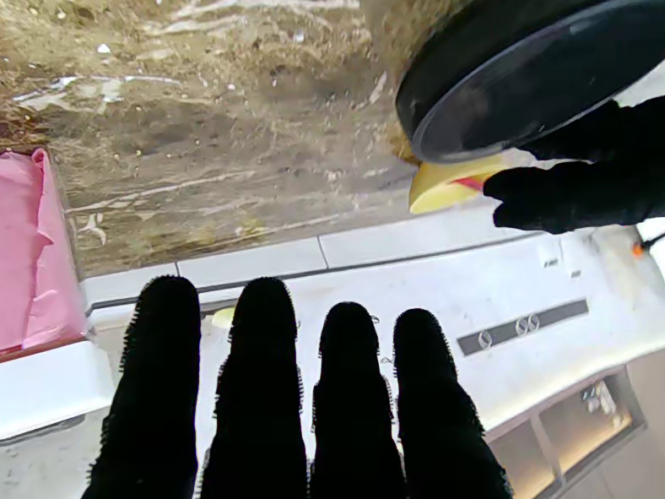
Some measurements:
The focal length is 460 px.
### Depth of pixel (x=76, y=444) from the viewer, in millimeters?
518 millimeters

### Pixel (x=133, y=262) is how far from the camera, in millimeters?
488 millimeters

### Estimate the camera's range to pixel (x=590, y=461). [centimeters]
80.3 centimeters

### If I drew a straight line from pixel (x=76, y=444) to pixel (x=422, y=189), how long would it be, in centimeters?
46.2 centimeters

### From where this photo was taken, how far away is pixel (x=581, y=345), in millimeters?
906 millimeters

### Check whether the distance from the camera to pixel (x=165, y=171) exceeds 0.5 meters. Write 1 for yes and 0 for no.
0

